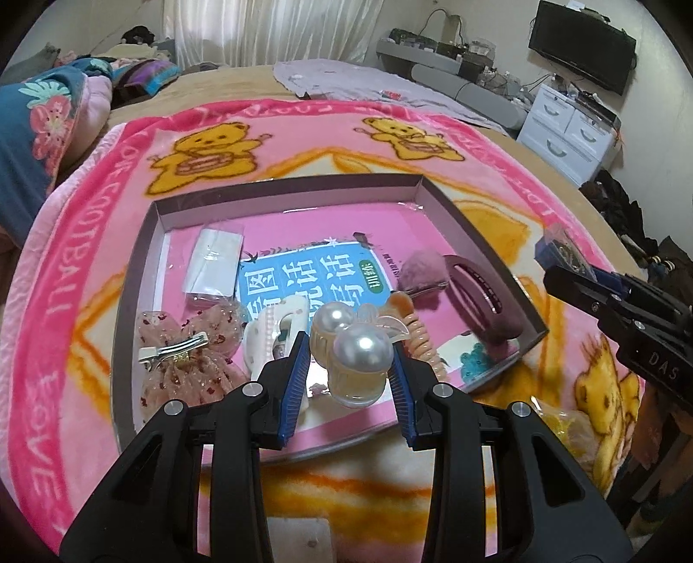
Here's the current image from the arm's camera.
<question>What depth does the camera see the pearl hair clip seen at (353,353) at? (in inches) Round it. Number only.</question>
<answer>4</answer>
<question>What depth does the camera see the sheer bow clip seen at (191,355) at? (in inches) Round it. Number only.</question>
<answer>5</answer>
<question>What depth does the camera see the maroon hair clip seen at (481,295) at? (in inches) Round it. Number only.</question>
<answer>8</answer>
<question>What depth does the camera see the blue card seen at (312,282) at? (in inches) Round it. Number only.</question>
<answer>8</answer>
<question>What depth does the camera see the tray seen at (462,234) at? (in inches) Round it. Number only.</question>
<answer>10</answer>
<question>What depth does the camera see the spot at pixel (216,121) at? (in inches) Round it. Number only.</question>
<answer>16</answer>
